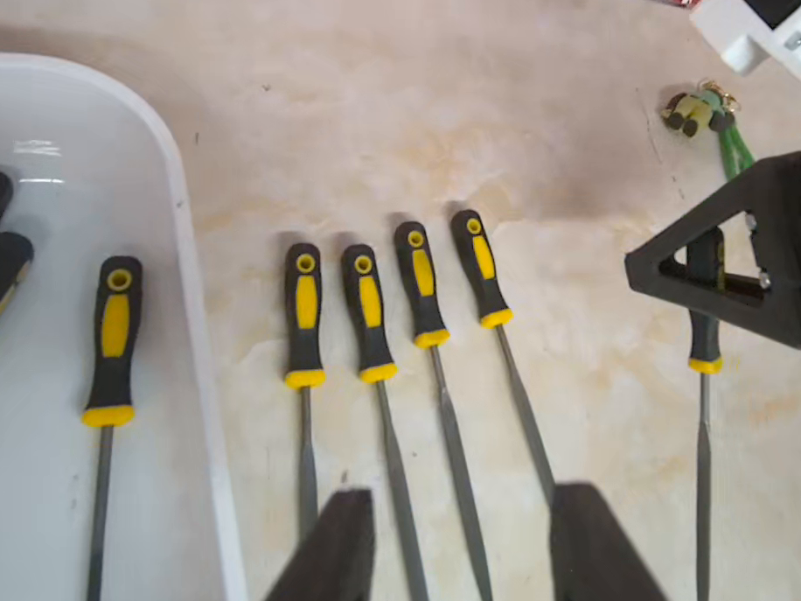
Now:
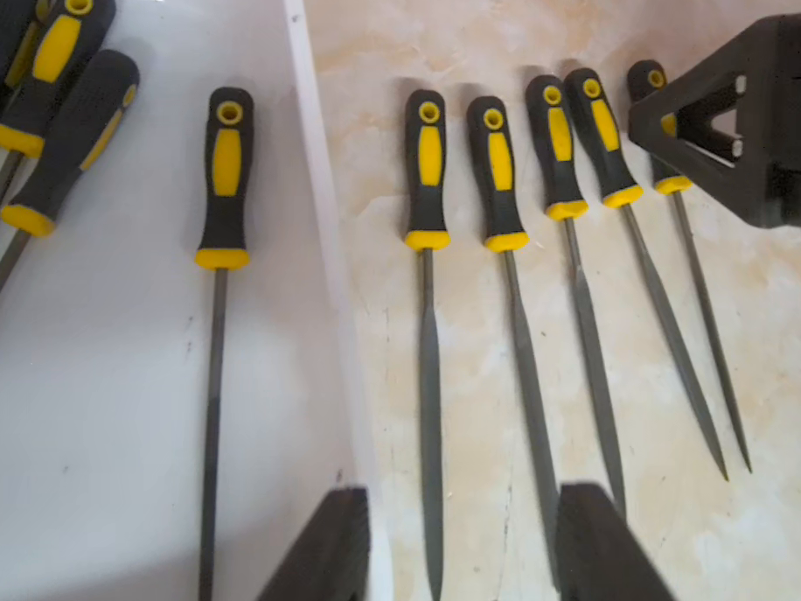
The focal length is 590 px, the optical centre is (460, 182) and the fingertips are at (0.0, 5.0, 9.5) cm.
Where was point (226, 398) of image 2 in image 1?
[107, 551]
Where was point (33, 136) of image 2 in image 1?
out of view
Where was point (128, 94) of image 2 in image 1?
[22, 270]
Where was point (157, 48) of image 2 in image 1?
[52, 224]
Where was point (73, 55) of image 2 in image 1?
out of view
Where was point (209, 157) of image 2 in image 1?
[98, 321]
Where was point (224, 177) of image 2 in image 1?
[113, 339]
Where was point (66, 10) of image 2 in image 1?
out of view
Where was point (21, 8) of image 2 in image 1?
out of view
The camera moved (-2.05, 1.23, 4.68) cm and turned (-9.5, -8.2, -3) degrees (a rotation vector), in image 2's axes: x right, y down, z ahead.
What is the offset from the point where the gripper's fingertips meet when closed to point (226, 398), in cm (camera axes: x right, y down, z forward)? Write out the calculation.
Same point in image 1: (107, 551)
Lens distortion: small
With the camera's turn undone = (107, 551) rotated by (9.5, 8.2, 3) degrees = (222, 394)
Disparity in x = 222 - 226 = -4 px, too small to triangulate
Depth by eye ~ 19.8 cm
Right of the camera ~ -7.9 cm
Down from the camera ~ 6.8 cm
Offset = (right, down, depth) - fingertips = (-7.9, 6.8, 19.8) - (0.0, 5.0, 9.5) = (-7.9, 1.8, 10.3) cm
Between the fingers? no
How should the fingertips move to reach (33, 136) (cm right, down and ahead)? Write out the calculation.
Same point in image 1: out of view, so can't triangulate
Depth by eye ~ 19.0 cm
Right of the camera = (x - centre x) * depth / focal length = (33 - 460) * 19.0 / 590 = -13.8 cm
Down from the camera = (y - centre y) * depth / focal length = (136 - 182) * 19.0 / 590 = -1.5 cm
Offset = (right, down, depth) - fingertips = (-13.8, -1.5, 19.0) - (0.0, 5.0, 9.5) = (-13.8, -6.5, 9.5) cm
Between the fingers? no
